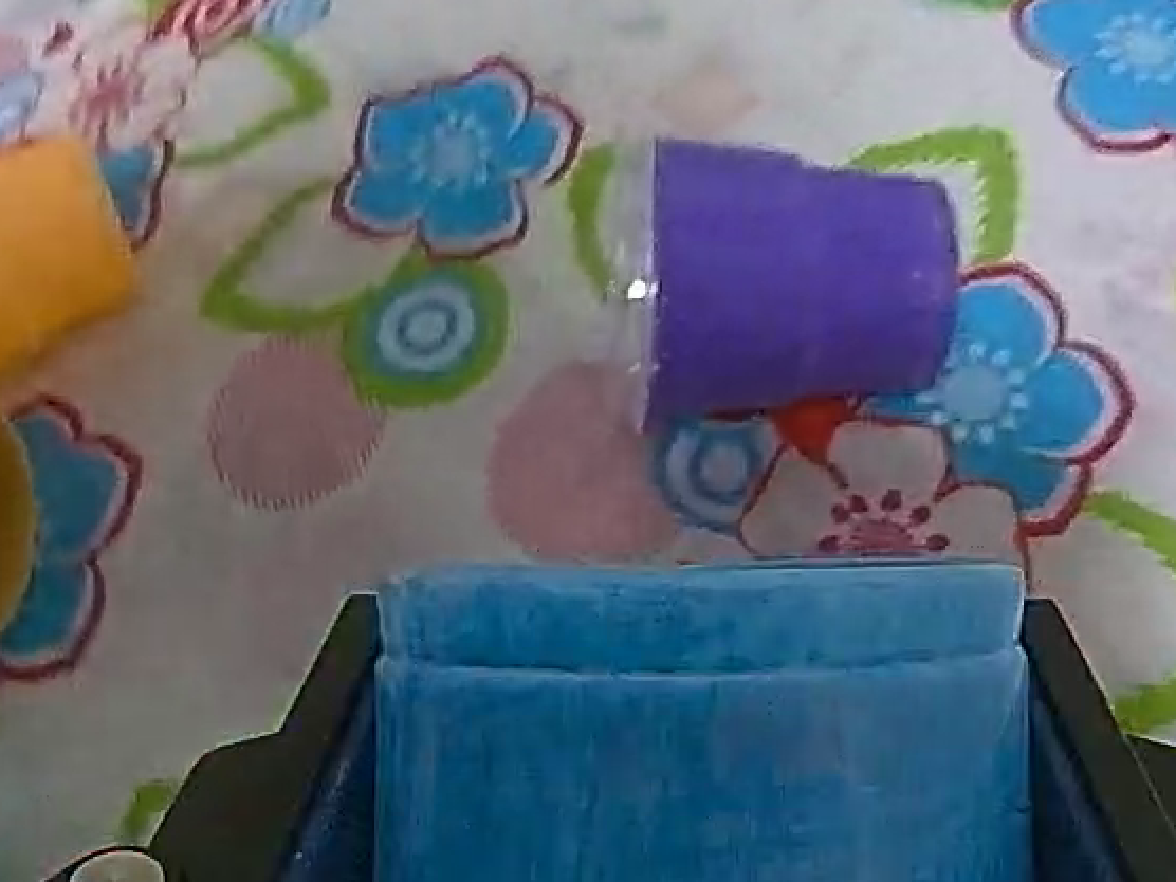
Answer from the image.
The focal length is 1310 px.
Estimate the purple cup's real width, not how big it looks in the image. -> Something like 0.071 m.
So how far away from us is the purple cup in this picture? -> Roughly 0.291 m.
